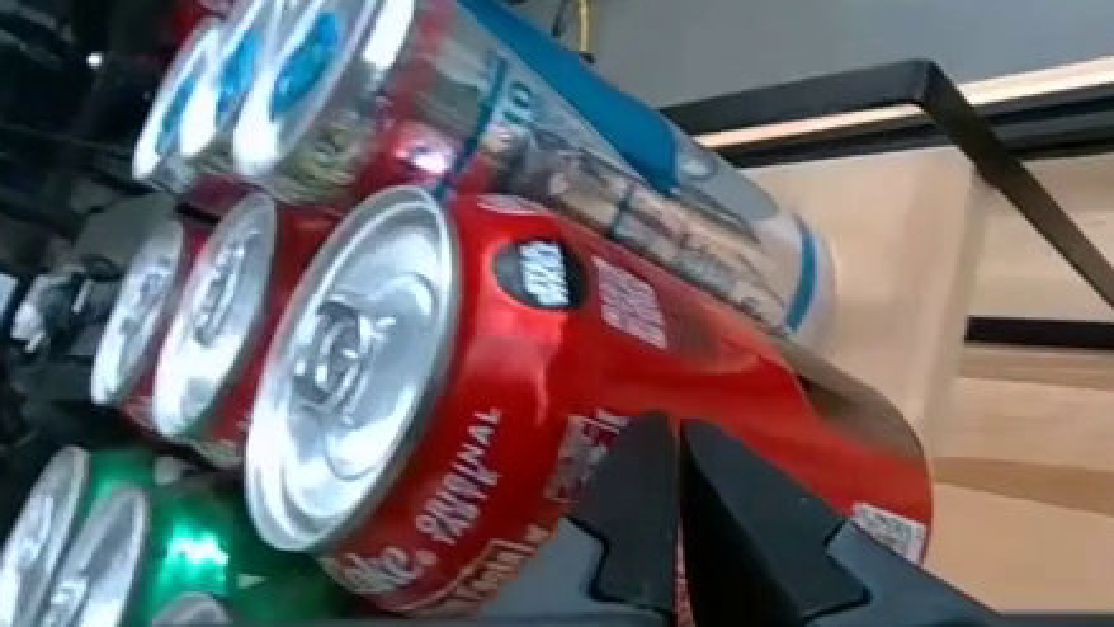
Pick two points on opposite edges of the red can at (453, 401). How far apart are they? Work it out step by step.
Physical span ≈ 9.2 cm
Opposite edges: (257, 401), (810, 401)
Span in pixels = 810 - 257 = 553 px
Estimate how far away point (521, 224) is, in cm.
12.3
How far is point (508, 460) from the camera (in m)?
0.110
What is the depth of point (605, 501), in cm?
7.8
